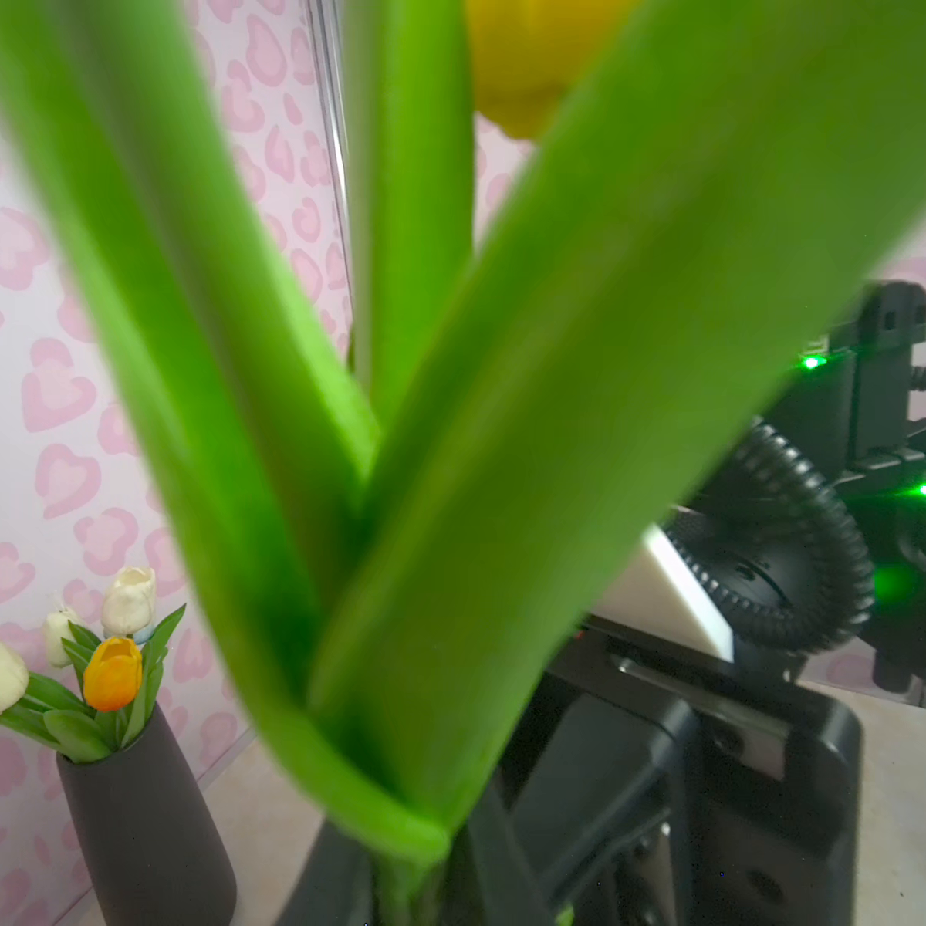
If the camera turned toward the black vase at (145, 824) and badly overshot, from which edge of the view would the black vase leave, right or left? Right.
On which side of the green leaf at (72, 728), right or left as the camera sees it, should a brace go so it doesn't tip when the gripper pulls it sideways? Right.
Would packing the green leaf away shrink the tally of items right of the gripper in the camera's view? No.
